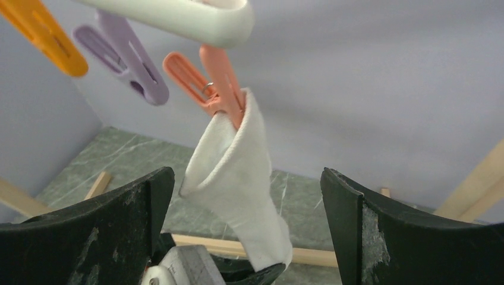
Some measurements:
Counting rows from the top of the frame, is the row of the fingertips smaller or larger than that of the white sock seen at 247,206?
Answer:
smaller
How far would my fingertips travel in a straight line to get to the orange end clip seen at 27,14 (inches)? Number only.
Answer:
5.6
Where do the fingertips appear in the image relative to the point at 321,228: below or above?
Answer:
above
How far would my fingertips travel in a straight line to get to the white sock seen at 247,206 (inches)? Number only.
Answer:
1.9
